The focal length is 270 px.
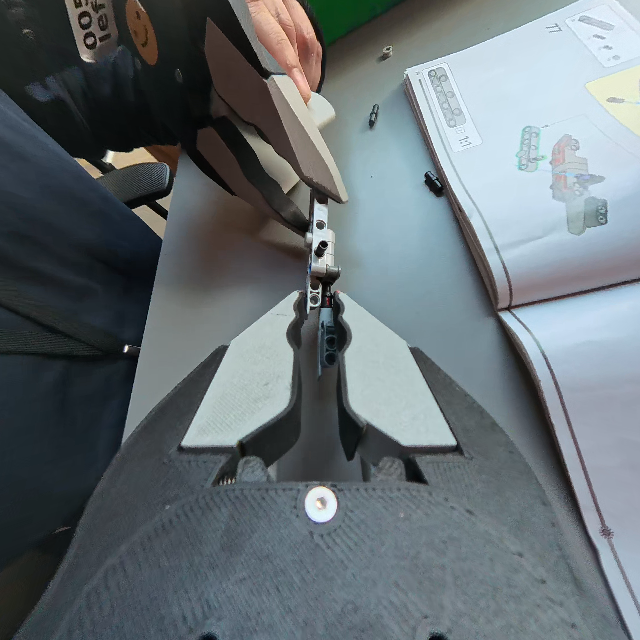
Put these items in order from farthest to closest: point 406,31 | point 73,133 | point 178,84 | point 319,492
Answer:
point 73,133 → point 406,31 → point 178,84 → point 319,492

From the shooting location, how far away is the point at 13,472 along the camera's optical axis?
17.5cm

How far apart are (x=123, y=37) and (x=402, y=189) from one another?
7.45 inches

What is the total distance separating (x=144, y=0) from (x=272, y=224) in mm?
125

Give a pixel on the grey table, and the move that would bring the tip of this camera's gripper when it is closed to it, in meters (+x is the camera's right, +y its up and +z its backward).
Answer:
(398, 242), offset (0.049, 0.034, -0.014)

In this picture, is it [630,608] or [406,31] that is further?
[406,31]

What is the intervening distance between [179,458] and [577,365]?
14.3 centimetres

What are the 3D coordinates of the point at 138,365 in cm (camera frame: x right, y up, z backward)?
(-13.9, -3.5, -20.5)

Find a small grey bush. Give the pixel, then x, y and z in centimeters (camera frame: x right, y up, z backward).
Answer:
[387, 52], at (5.5, 22.0, -22.1)

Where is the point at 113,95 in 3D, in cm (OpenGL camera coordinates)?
(-20.1, 21.9, -26.2)

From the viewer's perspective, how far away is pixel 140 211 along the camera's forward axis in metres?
0.997

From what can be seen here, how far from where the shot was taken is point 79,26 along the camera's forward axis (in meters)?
0.135

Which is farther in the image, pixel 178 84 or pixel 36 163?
pixel 36 163

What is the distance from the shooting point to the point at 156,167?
0.441 m

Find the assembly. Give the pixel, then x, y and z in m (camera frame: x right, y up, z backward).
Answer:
(322, 242), at (0.001, 0.039, -0.134)

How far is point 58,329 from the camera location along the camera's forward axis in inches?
7.94

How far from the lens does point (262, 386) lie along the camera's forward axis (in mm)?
79

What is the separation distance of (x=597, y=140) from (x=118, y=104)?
1.266ft

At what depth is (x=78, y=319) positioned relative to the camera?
0.214 metres

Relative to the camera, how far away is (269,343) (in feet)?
0.316

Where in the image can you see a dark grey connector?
(329,343)
